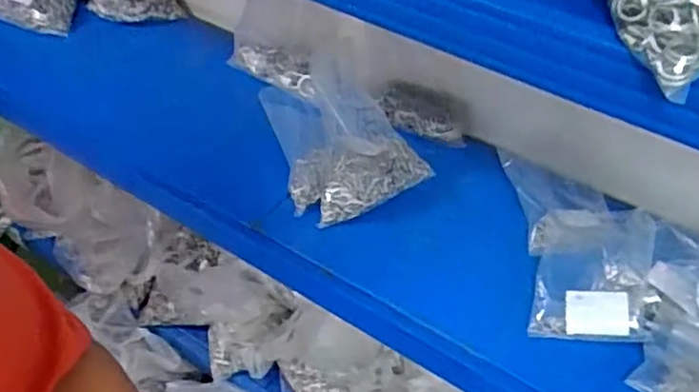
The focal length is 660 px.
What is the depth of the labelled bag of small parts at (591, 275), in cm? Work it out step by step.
Edges: (591, 211), (591, 340)
Physical size ≈ 17.7 cm
Size in pixels = 340 − 211 = 129 px
Distance from the camera = focal length × physical size / size in pixels = 660 × 17.7 / 129 = 90.6 cm
